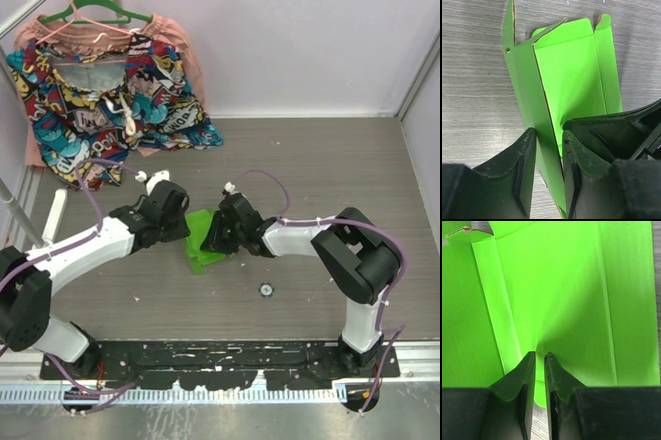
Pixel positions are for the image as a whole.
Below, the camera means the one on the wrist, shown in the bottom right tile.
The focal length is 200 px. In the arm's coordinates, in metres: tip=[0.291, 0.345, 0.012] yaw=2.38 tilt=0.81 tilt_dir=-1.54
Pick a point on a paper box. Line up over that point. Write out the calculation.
Paper box: pixel (557, 289)
Going straight down, the gripper lands at: (541, 355)
Error right in the picture ≈ 0.014 m
Error up in the picture ≈ 0.051 m
Picture right, in the arm's axes = (cos(yaw), sin(yaw)) = (cos(2.38), sin(2.38)) = (-0.724, 0.690)
Picture up, in the arm's axes = (-sin(yaw), cos(yaw)) = (-0.690, -0.724)
Move = error right × picture right + error up × picture up = 0.014 × (-0.724, 0.690) + 0.051 × (-0.690, -0.724) = (-0.045, -0.027) m
New position = tip + move = (0.291, 0.345) + (-0.045, -0.027) = (0.246, 0.318) m
Length of the move = √((-0.045)² + (-0.027)²) = 0.052 m
Lined up before the move (within 0.02 m)? 0.052 ≥ 0.02, so no
